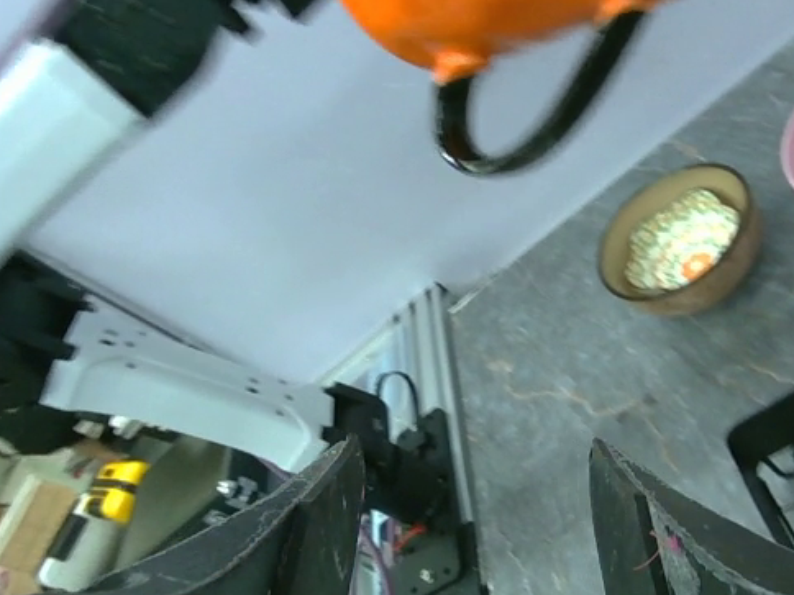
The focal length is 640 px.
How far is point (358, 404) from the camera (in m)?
0.553
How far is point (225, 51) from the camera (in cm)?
61.9
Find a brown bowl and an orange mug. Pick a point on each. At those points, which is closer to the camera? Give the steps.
Brown bowl: pixel (714, 286), depth ≈ 46.9 cm
Orange mug: pixel (445, 23), depth ≈ 15.9 cm
Comparison: 15.9 < 46.9
Closer to the camera: orange mug
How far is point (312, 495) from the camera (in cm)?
10.8
